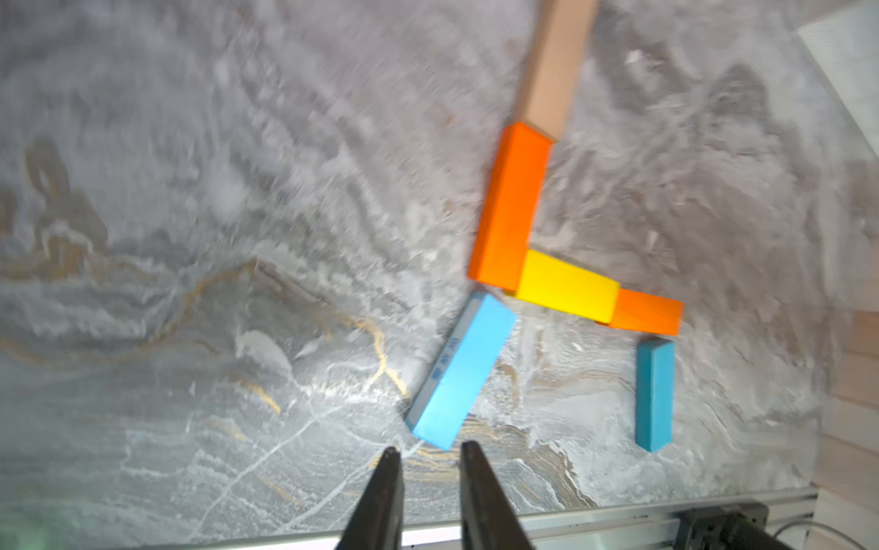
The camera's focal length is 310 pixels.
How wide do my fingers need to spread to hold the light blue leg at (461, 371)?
0.03 m
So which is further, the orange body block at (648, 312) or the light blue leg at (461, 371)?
the orange body block
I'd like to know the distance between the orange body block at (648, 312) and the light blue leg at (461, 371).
0.17 m
